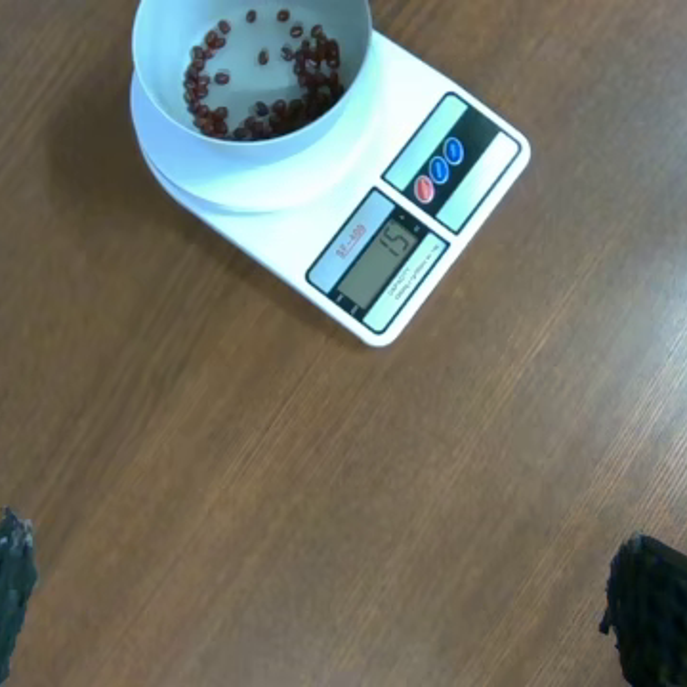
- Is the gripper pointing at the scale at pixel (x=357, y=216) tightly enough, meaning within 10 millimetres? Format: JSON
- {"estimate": false}
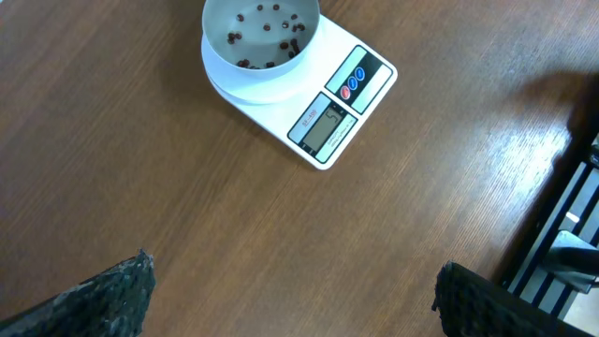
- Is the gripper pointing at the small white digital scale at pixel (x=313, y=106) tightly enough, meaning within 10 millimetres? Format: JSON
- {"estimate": false}
